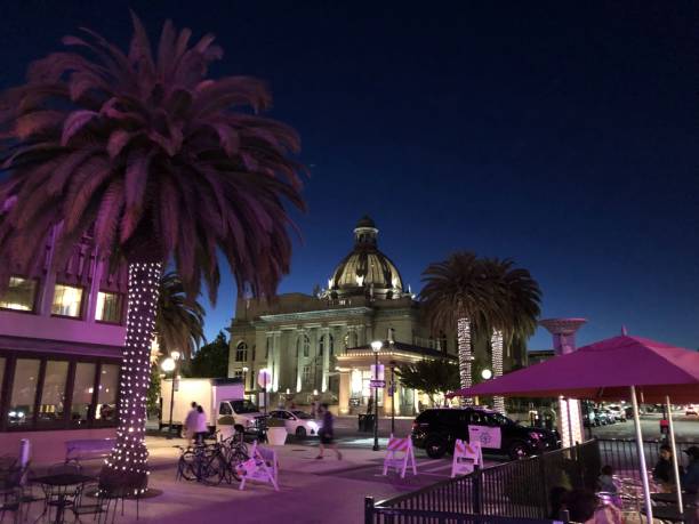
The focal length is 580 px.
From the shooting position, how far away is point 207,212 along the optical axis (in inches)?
572

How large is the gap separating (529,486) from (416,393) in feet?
201

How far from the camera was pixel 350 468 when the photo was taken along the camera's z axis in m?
20.7

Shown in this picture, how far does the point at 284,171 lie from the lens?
16.7m

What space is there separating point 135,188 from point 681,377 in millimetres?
11107

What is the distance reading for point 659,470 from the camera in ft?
42.4

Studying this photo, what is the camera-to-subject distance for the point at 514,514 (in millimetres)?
8930

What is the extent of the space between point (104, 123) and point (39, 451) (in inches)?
485

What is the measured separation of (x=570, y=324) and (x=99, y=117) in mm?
15721

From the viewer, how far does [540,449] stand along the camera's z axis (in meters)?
11.2

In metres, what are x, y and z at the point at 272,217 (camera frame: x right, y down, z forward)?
(-2.21, -1.28, 16.75)

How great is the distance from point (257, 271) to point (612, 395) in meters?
9.64

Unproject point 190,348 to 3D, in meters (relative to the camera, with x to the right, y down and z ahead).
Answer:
(-10.59, 5.77, 38.84)

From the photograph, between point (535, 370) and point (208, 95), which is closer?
point (535, 370)

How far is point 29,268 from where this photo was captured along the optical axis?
17.7 meters

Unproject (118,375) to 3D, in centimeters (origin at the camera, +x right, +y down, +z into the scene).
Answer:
(-918, 449, 2320)

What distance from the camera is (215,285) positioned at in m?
18.1

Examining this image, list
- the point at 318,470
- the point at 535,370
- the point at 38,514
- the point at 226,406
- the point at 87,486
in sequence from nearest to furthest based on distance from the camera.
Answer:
1. the point at 535,370
2. the point at 38,514
3. the point at 87,486
4. the point at 318,470
5. the point at 226,406

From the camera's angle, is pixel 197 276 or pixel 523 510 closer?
pixel 523 510

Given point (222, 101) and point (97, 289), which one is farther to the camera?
point (97, 289)

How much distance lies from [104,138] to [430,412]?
19.2m

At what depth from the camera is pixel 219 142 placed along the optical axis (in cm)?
1510

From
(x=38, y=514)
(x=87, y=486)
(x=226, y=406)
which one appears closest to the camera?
(x=38, y=514)
